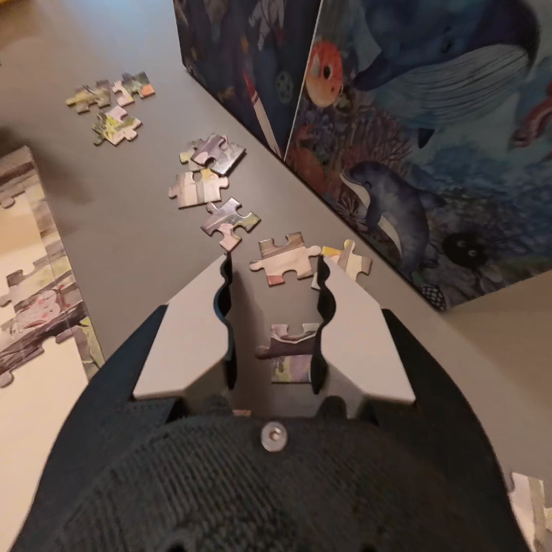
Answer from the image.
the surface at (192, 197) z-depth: 17.9 cm
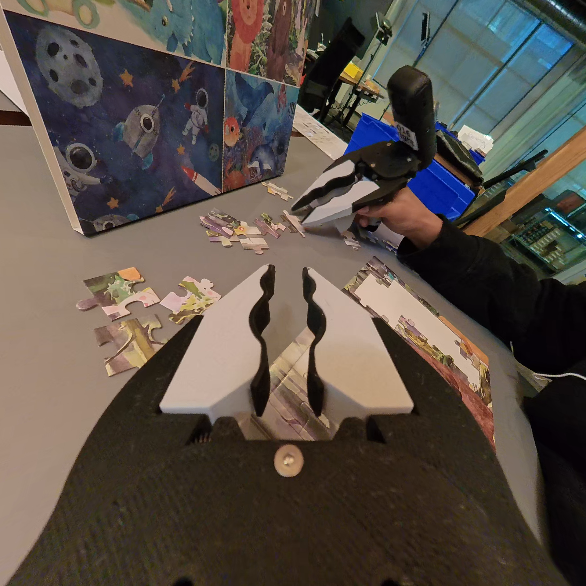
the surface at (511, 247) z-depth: 472.4 cm
